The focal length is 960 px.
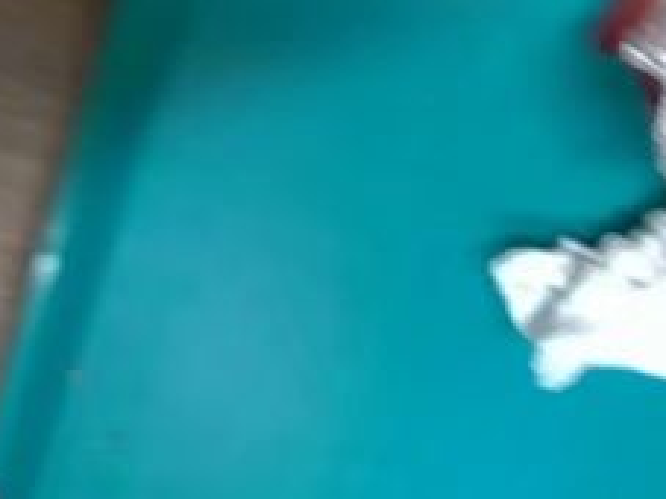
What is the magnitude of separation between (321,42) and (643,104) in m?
0.088

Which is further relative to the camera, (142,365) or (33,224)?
(142,365)

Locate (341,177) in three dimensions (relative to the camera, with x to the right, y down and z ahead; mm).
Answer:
(3, -19, 247)

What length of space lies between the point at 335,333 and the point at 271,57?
83 mm

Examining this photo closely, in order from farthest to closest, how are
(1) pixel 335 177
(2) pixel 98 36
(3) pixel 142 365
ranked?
(3) pixel 142 365, (1) pixel 335 177, (2) pixel 98 36

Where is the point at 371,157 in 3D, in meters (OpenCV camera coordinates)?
(0.010, -0.024, 0.245)

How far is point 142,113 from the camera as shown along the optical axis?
0.761ft

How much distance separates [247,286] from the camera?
0.857 feet

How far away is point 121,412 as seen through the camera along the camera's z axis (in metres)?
0.278

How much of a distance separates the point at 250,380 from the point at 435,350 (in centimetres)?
5.3

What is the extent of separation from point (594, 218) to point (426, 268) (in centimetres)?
4.9

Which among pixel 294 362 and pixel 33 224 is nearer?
pixel 33 224

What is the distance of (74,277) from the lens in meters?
0.249

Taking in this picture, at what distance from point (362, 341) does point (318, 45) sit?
90 millimetres

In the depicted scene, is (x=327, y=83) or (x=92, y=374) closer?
(x=327, y=83)

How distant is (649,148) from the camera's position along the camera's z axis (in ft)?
0.830

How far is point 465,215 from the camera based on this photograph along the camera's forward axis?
25.7 centimetres

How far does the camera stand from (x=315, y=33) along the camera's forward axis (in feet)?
0.742

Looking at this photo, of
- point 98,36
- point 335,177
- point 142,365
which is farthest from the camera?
point 142,365

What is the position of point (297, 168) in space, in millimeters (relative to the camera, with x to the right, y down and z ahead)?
(-8, -21, 244)

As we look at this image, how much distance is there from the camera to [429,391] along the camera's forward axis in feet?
0.946

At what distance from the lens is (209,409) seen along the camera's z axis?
0.922 feet

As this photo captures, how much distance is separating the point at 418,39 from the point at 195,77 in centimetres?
5.4
